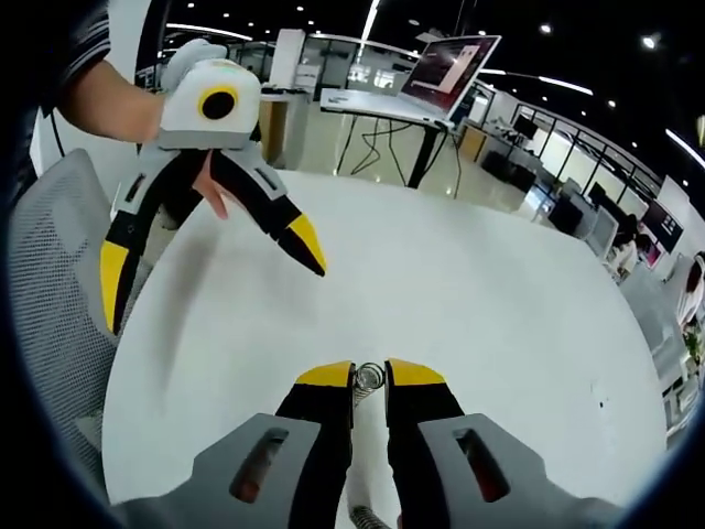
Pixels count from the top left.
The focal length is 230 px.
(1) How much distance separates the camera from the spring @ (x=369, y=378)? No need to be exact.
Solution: The image puts the spring @ (x=369, y=378) at a depth of 12 cm.
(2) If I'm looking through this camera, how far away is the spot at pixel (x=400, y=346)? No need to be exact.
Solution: From where the picture was taken, the spot at pixel (x=400, y=346) is about 19 cm away.
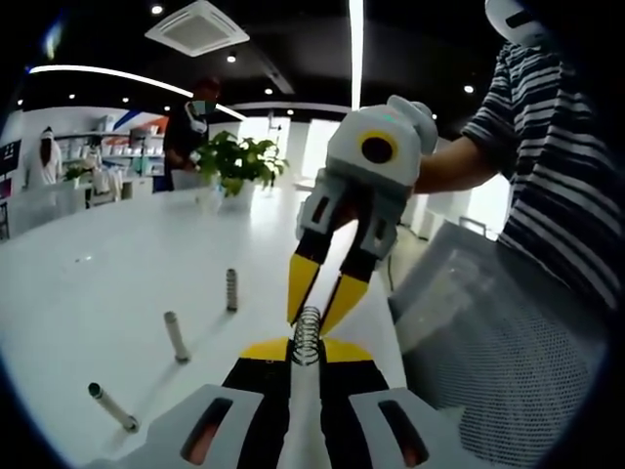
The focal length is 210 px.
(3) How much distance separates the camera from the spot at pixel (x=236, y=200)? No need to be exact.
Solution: The image puts the spot at pixel (x=236, y=200) at a depth of 77 cm.
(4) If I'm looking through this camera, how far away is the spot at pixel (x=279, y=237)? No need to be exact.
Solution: From where the picture was taken, the spot at pixel (x=279, y=237) is about 56 cm away.
